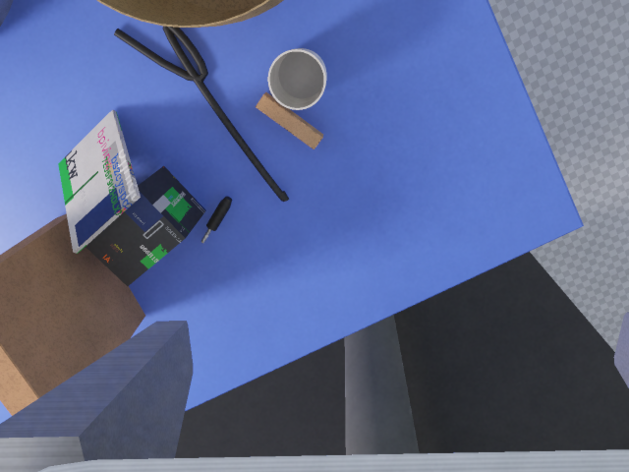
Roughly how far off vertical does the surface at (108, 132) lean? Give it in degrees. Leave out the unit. 41
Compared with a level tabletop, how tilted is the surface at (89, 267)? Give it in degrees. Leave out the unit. 90
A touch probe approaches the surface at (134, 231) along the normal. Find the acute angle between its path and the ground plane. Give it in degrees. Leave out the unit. 90
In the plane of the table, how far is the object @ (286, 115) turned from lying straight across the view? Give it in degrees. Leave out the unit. 36
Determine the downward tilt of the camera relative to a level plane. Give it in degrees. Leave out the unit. 68
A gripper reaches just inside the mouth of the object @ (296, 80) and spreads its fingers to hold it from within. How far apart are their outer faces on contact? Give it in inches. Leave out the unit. 1.5
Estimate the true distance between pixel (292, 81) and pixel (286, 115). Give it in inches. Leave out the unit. 1.1
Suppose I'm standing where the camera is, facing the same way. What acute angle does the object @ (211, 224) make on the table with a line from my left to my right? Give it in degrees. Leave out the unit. 58
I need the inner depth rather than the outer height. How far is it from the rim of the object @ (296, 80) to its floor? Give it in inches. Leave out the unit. 1.9
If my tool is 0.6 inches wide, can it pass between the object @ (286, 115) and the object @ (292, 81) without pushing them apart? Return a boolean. false
